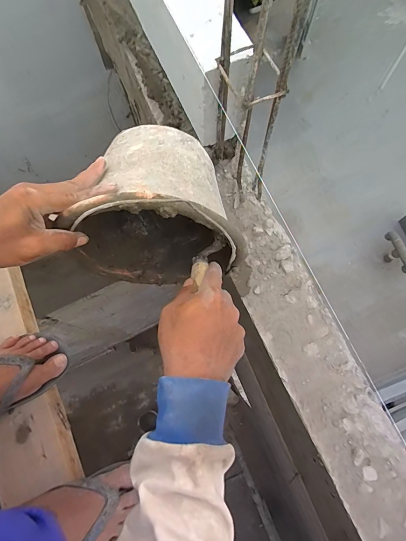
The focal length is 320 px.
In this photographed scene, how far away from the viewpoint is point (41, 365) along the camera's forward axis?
0.52 meters

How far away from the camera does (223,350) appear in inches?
12.60

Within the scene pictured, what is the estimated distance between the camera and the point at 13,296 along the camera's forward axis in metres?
0.58

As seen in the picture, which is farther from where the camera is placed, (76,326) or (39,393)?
(76,326)

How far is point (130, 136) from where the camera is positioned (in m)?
0.42

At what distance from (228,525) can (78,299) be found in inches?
34.84

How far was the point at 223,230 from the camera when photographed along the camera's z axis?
1.181ft

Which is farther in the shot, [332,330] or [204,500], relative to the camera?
[332,330]

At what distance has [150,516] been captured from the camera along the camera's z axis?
0.25 m

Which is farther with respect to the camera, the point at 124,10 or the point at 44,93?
the point at 44,93

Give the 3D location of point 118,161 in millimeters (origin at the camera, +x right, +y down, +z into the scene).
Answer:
(-104, -134, 398)

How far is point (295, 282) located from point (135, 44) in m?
0.70

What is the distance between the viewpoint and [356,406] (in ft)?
1.97

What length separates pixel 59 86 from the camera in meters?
1.59

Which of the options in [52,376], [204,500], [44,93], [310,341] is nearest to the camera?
[204,500]

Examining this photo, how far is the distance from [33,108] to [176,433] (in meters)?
1.85

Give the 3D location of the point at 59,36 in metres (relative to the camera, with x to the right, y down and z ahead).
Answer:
(-0.626, -1.018, 1.410)

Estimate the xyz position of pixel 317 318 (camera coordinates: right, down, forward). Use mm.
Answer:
(231, 97, 652)

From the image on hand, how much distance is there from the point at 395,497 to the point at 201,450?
51.4 cm

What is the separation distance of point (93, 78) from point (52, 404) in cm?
160.6

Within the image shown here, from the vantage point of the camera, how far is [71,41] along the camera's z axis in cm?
144.5

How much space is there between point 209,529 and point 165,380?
11.7 cm

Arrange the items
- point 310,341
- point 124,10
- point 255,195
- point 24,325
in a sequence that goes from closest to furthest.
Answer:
point 24,325
point 310,341
point 255,195
point 124,10
